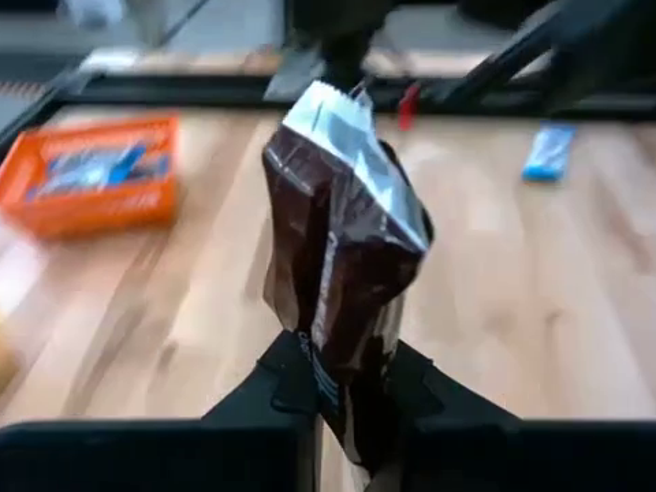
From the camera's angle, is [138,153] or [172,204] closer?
[172,204]

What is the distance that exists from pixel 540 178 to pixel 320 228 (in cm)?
41.5

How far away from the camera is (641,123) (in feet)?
1.644

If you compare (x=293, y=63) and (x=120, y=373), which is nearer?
(x=120, y=373)

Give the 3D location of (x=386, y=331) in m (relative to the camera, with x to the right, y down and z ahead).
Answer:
(0.009, 0.014, 0.074)

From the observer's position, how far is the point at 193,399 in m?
0.274

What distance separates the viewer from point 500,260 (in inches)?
14.16

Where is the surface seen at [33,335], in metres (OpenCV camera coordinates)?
(-0.218, 0.066, 0.308)

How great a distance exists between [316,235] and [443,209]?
0.345 metres

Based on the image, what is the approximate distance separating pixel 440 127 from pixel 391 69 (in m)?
0.124

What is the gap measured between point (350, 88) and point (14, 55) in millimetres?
3519

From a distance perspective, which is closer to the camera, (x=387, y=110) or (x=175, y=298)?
(x=175, y=298)

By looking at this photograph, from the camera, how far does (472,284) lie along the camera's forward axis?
34.2 cm

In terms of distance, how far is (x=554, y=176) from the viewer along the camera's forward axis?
1.412 ft

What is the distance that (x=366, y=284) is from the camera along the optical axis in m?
0.068

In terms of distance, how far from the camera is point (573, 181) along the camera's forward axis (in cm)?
43.2

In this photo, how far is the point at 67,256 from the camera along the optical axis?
1.195 feet
